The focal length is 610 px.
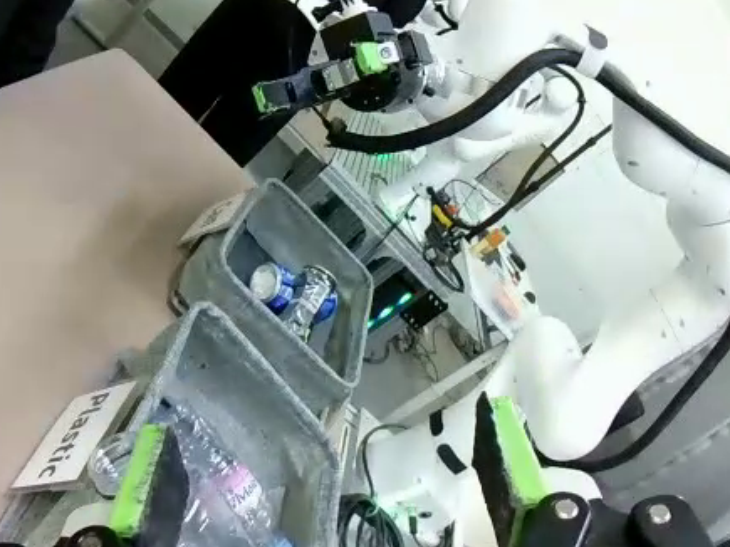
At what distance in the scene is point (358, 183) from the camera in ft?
6.260

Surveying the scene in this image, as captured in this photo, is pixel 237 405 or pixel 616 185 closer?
pixel 237 405

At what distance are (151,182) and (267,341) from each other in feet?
0.913

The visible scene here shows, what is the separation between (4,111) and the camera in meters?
0.577

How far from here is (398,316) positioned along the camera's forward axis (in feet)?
6.822

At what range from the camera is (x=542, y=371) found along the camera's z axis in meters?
0.841

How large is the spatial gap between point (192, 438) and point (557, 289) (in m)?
3.233

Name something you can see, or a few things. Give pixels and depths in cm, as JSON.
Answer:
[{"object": "cans", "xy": [286, 292], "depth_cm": 76.2}]

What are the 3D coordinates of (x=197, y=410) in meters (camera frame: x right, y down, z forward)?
(-0.156, 0.129, 0.547)

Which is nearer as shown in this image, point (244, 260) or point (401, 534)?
point (244, 260)

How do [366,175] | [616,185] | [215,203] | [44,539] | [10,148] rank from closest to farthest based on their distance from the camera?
[44,539], [10,148], [215,203], [366,175], [616,185]

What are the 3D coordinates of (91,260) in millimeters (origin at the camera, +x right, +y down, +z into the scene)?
(-277, -13, 575)

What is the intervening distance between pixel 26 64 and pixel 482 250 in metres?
1.871

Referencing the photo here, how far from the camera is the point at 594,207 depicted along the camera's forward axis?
129.93 inches

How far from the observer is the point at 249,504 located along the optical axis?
1.602 ft

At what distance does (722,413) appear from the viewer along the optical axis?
274.4 centimetres

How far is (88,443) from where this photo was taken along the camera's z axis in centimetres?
37.7

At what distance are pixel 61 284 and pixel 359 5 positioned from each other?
0.385 m
